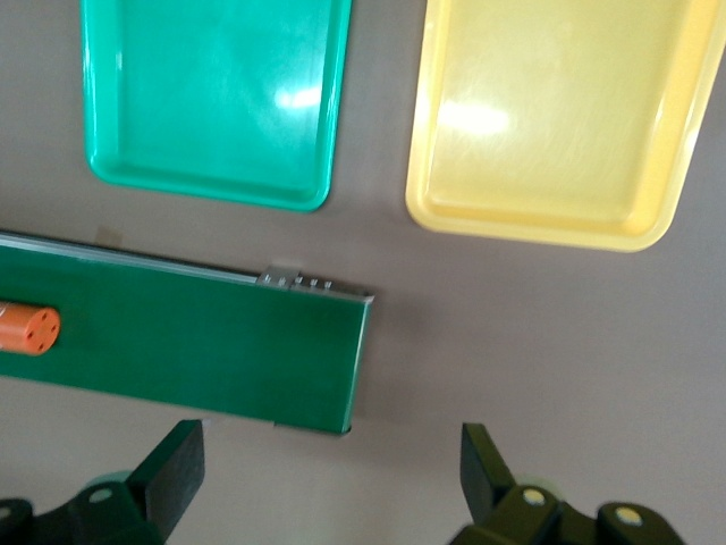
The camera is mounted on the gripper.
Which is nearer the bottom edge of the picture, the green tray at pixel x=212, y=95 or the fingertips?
The fingertips.
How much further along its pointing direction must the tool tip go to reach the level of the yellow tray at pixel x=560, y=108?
0.291 metres.
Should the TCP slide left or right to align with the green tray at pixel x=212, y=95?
Left.
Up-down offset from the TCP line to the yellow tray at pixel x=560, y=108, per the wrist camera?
Up by 0.192 metres.
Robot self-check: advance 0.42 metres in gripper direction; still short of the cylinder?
No.
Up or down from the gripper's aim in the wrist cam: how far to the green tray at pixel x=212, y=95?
Up by 0.208 metres.
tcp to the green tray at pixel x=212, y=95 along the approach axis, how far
0.311 metres.
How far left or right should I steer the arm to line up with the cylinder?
Left by 0.308 metres.
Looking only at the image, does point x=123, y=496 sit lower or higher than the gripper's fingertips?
Lower.
